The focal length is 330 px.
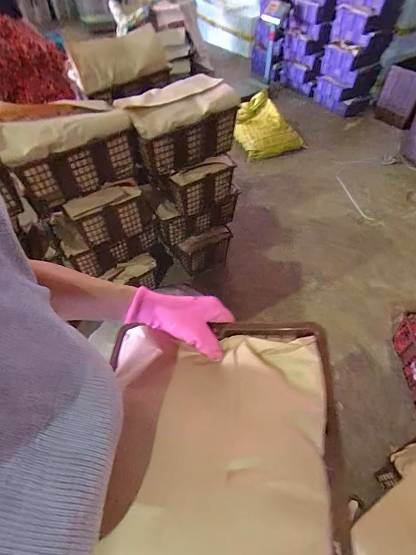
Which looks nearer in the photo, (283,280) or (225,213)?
(225,213)

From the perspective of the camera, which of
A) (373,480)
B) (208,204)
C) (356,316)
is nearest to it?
(373,480)

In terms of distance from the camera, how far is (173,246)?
1.83 metres

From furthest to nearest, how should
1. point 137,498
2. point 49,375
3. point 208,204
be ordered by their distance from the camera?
point 208,204, point 137,498, point 49,375

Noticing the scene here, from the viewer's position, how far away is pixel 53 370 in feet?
0.80

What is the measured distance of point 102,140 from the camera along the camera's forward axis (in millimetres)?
1253

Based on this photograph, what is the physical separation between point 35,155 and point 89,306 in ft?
3.25

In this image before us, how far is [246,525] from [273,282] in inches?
68.75

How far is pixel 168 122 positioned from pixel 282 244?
44.50 inches

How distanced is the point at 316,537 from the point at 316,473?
0.05 m

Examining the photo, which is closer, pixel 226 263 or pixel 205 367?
pixel 205 367

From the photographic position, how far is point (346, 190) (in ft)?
8.66

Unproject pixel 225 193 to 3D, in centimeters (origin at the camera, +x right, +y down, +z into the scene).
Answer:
(8.6, -42.2, 163.6)

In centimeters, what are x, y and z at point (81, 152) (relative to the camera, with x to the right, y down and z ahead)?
(-45.8, -45.1, 117.7)

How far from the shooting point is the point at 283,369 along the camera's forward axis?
40.9cm

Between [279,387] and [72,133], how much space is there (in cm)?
114.9

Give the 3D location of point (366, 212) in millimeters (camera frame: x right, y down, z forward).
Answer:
(1216, -499, 2496)

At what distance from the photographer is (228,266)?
6.547ft

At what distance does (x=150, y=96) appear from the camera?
4.420ft

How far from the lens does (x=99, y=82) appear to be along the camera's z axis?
156.6 centimetres

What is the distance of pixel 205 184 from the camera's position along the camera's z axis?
150.7 centimetres

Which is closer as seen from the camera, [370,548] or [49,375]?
[49,375]

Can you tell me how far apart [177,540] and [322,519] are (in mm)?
139
